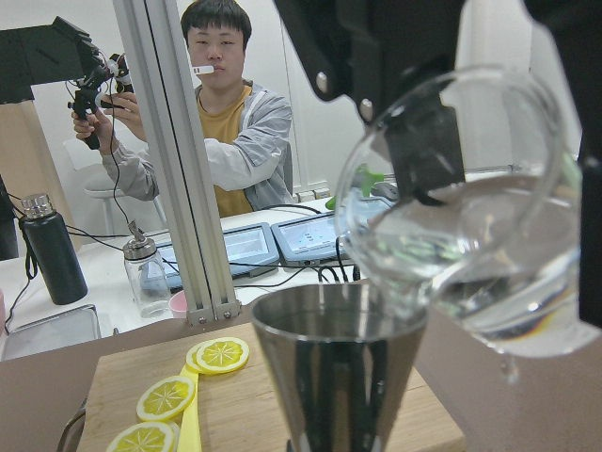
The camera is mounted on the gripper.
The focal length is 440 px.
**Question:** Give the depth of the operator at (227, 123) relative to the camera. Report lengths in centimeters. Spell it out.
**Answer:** one hundred thirty-five centimetres

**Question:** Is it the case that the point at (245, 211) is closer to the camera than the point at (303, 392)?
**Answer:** no

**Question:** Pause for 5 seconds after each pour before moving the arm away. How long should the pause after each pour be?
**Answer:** The pause should be 5 seconds.

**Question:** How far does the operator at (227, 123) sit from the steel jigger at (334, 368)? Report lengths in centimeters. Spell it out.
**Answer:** one hundred thirty-two centimetres

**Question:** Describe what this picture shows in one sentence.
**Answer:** A gripper tilts a clear container of liquid over a shiny metal cup near a wooden board with lemon slices, while a person in a grey jacket and yellow shirt holds a device in the background.

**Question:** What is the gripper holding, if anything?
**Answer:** It is holding a clear, rounded container.

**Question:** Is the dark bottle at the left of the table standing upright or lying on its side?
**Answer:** It is standing upright.

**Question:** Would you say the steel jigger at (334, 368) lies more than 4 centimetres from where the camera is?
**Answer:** yes

